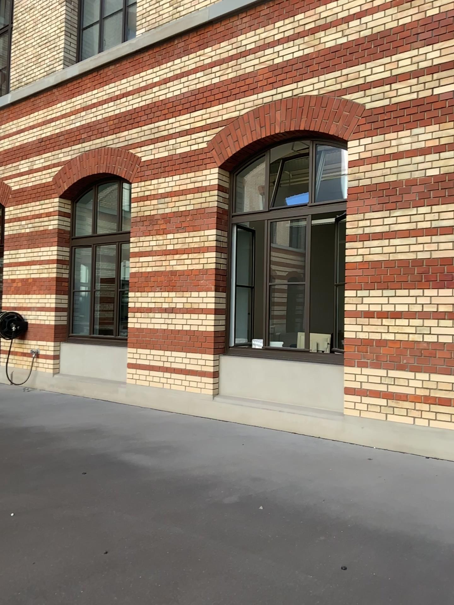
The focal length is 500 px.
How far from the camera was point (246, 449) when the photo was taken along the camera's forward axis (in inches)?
190

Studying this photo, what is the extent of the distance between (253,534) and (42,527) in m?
1.31

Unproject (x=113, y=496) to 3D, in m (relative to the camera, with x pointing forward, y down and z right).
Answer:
(3.64, 1.41, -0.83)

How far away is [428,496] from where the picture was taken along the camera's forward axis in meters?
3.65

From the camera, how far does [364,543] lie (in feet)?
9.72

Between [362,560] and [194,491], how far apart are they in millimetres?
1393

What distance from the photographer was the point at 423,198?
476 cm

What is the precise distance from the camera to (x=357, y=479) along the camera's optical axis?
4.00 meters

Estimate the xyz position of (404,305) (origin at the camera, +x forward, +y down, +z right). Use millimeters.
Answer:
(4887, 40, 1709)

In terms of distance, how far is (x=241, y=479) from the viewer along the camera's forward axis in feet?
13.2

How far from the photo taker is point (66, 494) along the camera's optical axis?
3.68 metres

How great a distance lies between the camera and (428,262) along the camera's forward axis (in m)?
4.68

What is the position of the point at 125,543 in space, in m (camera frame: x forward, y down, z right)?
(2.95, 1.42, -0.60)

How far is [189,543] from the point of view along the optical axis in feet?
9.68
